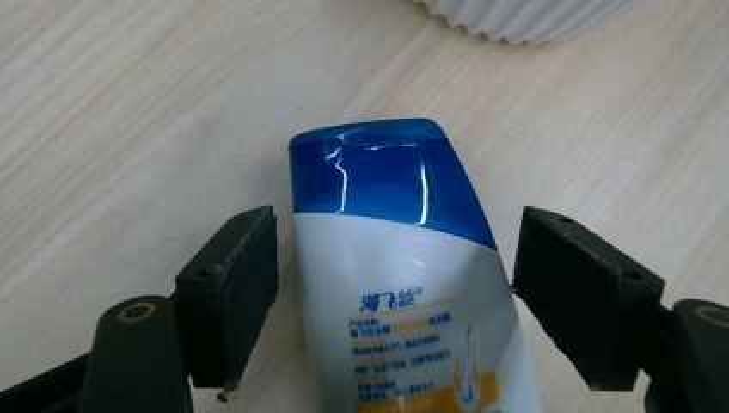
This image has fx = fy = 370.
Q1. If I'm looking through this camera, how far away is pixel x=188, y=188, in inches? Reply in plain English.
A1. Seen from the camera, pixel x=188, y=188 lies at a depth of 5 inches.

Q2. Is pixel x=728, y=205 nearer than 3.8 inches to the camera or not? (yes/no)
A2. No.

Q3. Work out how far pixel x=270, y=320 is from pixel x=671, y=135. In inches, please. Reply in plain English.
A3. Pixel x=671, y=135 lies at a distance from pixel x=270, y=320 of about 6 inches.

